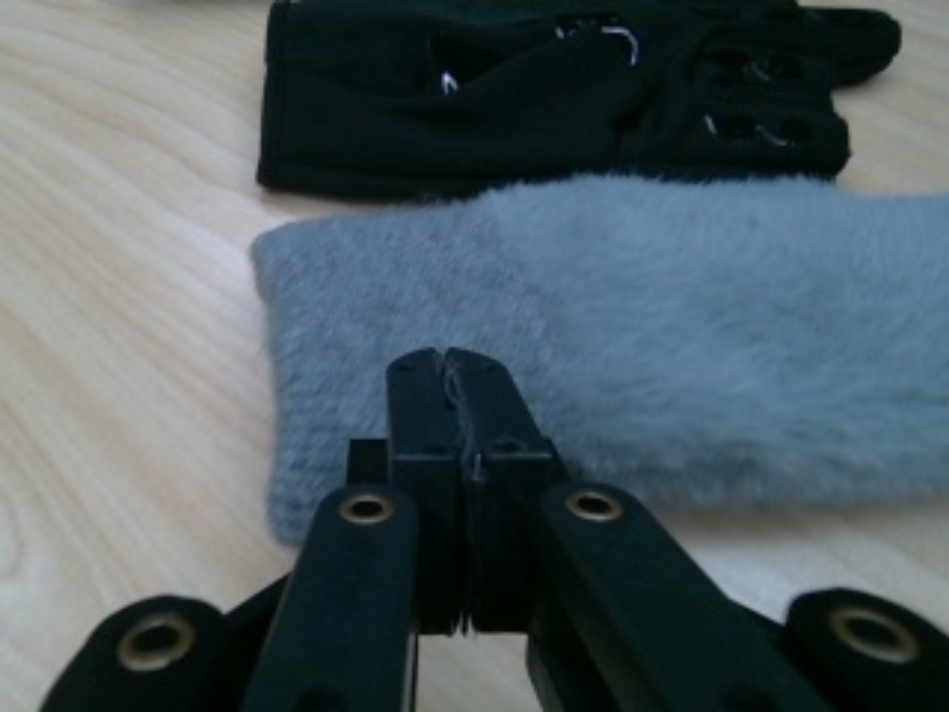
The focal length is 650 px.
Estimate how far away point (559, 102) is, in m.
0.206
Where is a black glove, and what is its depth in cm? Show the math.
Position in the image: (561, 90)
Edge pixels: (265, 100), (831, 100)
Apparent size = 831 − 265 = 566 px
Physical size ≈ 18.5 cm
Depth = focal length × physical size / apparent size = 650 × 18.5 / 566 = 21.2 cm
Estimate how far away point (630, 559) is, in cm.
6.2
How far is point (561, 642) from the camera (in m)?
0.069
